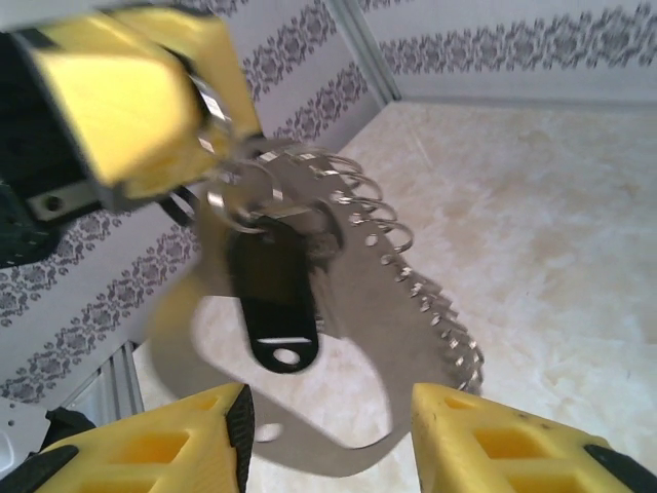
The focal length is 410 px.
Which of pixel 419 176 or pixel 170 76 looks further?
pixel 419 176

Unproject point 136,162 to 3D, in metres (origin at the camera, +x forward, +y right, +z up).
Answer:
(0.104, -0.050, 0.023)

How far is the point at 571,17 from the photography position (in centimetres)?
48.4

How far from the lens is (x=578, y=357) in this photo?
333 mm

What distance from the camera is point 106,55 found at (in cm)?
9.5

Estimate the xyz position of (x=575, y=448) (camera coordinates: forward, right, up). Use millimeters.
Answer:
(62, 38, -31)

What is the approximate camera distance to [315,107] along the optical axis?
2.657ft

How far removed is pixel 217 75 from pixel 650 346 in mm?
368

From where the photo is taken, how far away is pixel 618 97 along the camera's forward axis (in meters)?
0.507

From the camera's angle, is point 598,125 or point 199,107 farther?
point 598,125

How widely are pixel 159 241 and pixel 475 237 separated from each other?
551mm

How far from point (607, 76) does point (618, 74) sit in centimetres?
1.4

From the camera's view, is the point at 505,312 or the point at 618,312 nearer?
the point at 618,312

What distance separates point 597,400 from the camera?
12.05 inches

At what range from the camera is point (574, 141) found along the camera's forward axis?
0.492m

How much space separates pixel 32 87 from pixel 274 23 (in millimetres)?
678

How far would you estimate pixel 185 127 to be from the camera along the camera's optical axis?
3.85 inches
